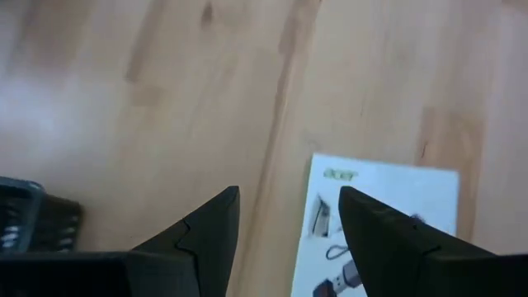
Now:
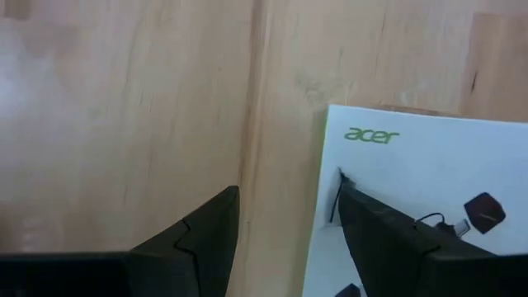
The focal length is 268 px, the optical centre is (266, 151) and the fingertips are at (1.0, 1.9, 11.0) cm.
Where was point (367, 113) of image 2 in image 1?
[338, 159]
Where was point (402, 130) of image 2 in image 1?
[360, 172]
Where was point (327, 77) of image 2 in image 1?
[322, 136]
